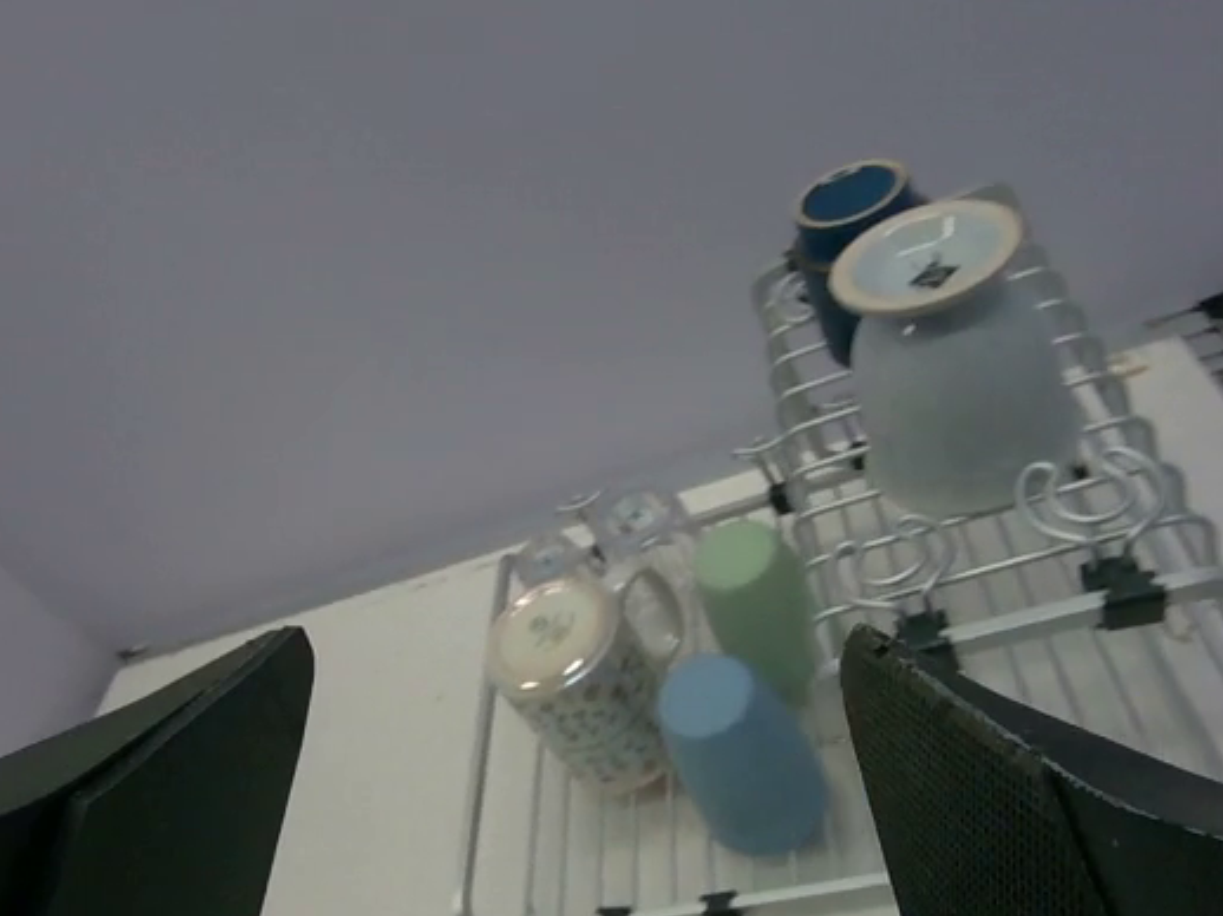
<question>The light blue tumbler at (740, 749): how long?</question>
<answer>12.3 centimetres</answer>
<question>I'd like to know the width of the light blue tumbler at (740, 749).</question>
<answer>6.7 centimetres</answer>
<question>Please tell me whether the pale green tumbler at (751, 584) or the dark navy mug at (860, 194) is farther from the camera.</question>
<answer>the pale green tumbler</answer>
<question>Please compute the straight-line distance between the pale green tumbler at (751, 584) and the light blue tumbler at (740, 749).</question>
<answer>9.6 centimetres</answer>
